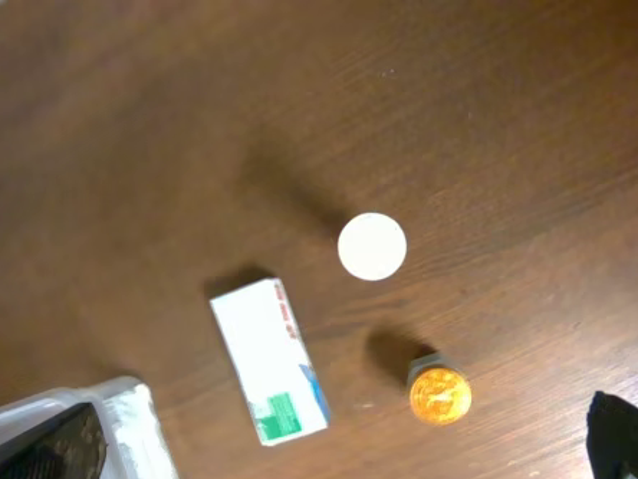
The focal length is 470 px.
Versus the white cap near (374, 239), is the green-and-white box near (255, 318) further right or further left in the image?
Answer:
left
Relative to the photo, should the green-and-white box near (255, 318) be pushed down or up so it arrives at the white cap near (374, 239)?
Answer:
up
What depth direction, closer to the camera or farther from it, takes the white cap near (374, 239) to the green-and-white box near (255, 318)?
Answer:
farther
